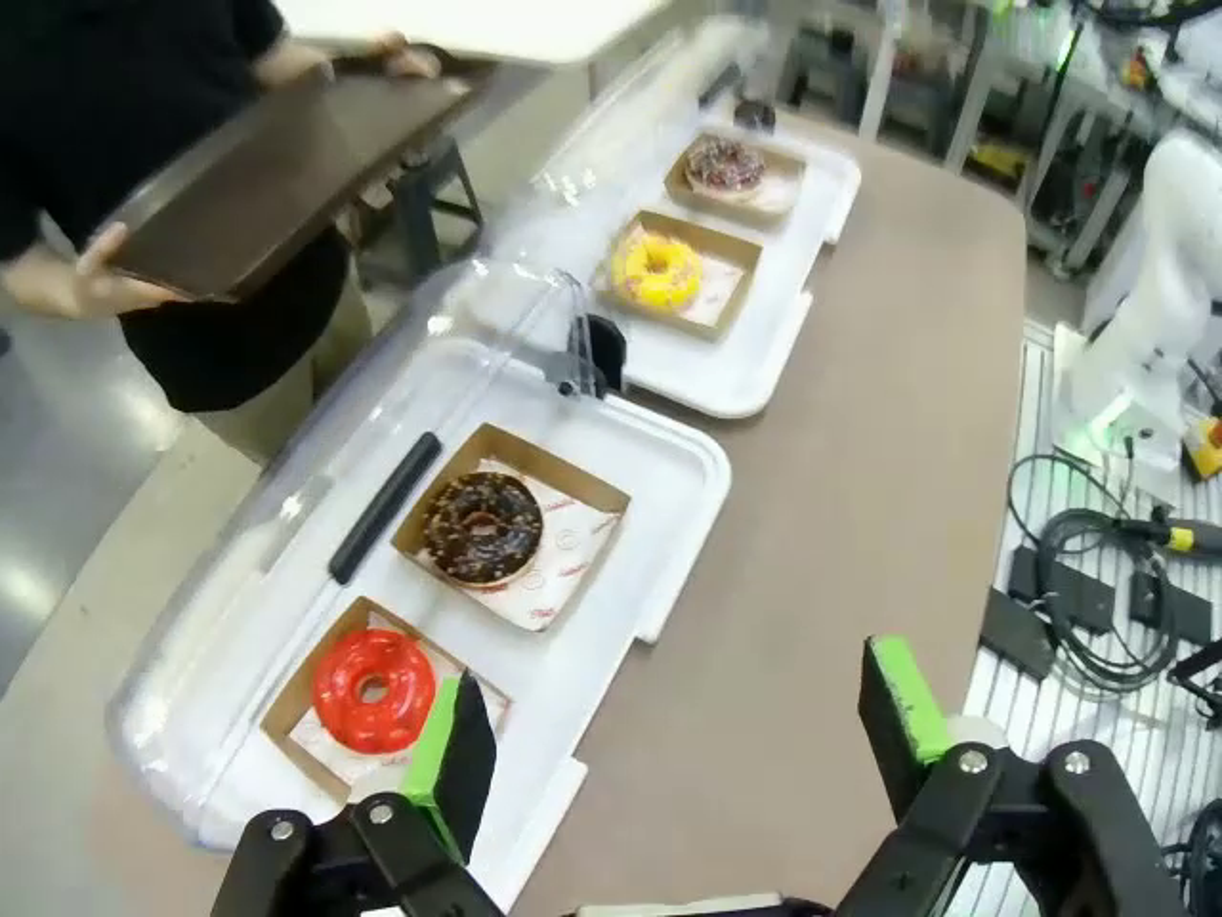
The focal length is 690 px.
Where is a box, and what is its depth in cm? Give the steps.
Pixel: (531, 600)
Edge pixels: (438, 478), (592, 574)
Size in pixels = sqrt((592 - 438)**2 + (574 - 478)**2) = 181 px
True size ~ 14.4 cm
Depth = focal length * true size / size in pixels = 690 * 14.4 / 181 = 54.9 cm
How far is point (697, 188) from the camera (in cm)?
73.1
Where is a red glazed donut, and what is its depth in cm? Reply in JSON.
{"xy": [388, 660], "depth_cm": 45.5}
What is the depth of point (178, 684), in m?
0.30
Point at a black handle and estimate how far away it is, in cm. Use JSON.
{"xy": [384, 505], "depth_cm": 33.6}
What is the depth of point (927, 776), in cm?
9.3
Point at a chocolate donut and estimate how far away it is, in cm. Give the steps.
Pixel: (485, 516)
Edge pixels: (424, 529), (541, 529)
Size in pixels = 541 - 424 = 117 px
True size ~ 8.9 cm
Depth = focal length * true size / size in pixels = 690 * 8.9 / 117 = 52.5 cm
